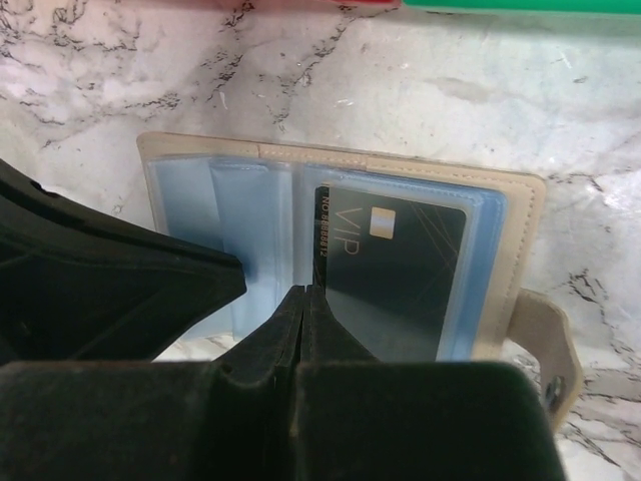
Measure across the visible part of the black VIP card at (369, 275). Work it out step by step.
True size ≈ 5.4 cm
Edge pixels: (315, 266), (451, 290)
Size in pixels = √((451 - 315)² + (290 - 266)²) = 138 px
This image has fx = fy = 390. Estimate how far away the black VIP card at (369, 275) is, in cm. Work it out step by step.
Depth = focal length × true size / size in pixels = 390 × 5.4 / 138 = 15.3 cm
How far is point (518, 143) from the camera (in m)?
0.122
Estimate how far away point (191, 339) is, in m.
0.226
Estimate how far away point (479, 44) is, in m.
0.115
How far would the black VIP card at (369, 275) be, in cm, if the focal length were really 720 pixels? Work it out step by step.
Depth = focal length × true size / size in pixels = 720 × 5.4 / 138 = 28.2 cm
